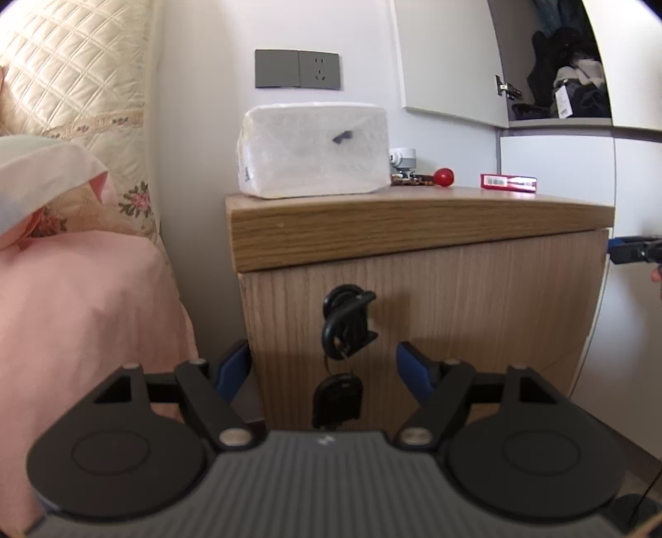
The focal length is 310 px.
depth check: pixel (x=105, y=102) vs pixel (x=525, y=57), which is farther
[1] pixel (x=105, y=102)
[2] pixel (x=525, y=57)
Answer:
[2]
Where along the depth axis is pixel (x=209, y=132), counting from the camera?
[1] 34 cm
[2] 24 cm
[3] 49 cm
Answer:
[3]
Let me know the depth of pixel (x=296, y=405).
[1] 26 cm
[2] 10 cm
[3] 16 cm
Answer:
[3]
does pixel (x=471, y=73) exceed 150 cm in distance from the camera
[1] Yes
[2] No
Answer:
[2]
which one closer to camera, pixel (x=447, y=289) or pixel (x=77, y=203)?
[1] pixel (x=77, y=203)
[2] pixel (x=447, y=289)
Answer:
[2]
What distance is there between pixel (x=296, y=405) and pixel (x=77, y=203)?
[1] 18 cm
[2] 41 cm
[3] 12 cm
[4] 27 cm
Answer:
[2]
